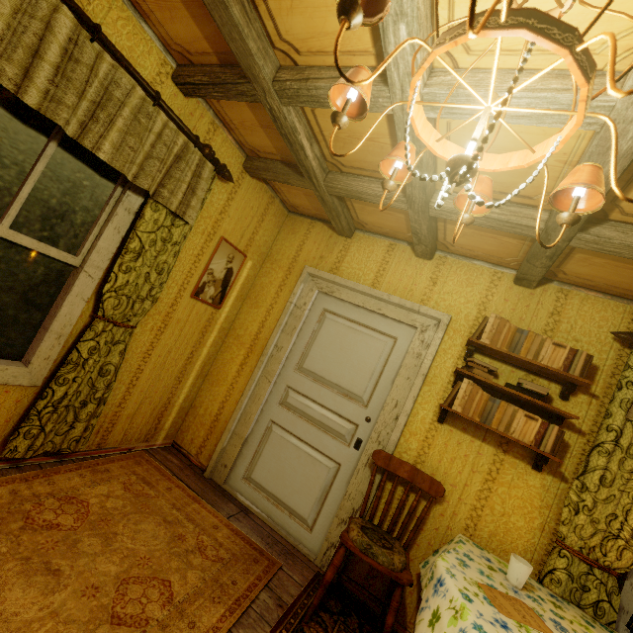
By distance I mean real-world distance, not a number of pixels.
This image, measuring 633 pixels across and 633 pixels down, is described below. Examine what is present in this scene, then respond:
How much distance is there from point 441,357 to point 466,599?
63.8 inches

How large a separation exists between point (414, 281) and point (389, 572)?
2.20 metres

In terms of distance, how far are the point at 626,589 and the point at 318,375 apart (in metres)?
2.47

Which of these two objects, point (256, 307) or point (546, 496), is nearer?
point (546, 496)

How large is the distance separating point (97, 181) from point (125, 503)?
2235 mm

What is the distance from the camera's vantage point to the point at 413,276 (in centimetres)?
297

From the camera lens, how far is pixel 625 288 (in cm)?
224

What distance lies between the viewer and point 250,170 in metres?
2.89

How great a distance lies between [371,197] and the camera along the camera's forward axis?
2.39 meters

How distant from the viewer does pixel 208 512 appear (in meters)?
2.60

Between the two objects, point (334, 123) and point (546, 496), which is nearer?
point (334, 123)

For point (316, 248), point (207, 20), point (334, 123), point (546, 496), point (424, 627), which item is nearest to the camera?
point (334, 123)

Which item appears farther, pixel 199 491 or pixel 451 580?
pixel 199 491

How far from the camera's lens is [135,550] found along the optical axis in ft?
6.38

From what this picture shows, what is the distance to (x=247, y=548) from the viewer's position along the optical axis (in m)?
2.41

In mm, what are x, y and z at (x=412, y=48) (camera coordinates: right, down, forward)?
(373, -1034, 1224)

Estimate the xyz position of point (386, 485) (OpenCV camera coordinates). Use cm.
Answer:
(57, 138, 259)

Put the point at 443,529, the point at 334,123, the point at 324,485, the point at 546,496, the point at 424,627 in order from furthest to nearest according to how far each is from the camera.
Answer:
the point at 324,485 → the point at 443,529 → the point at 546,496 → the point at 424,627 → the point at 334,123

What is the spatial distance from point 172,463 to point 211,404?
0.64 m

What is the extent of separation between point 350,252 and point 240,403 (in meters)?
1.90

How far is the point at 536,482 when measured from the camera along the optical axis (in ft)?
7.39

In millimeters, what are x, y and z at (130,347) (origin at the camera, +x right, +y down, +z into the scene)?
(-1520, 254, 2580)

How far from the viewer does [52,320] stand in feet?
6.73
